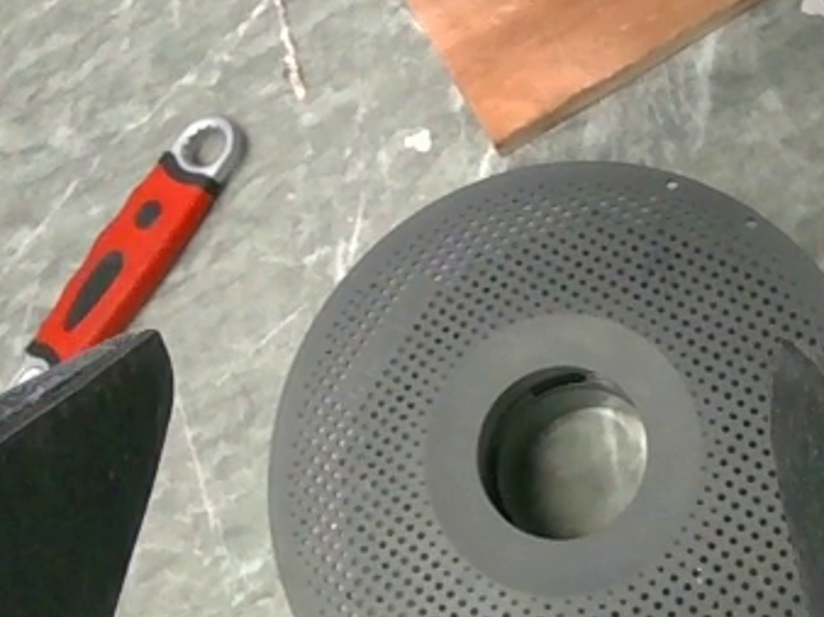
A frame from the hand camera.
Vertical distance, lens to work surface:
0.39m.
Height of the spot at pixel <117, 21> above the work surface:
0.00m.
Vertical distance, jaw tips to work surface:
0.25m.
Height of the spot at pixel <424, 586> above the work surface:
0.07m.
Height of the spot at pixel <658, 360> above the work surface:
0.07m.
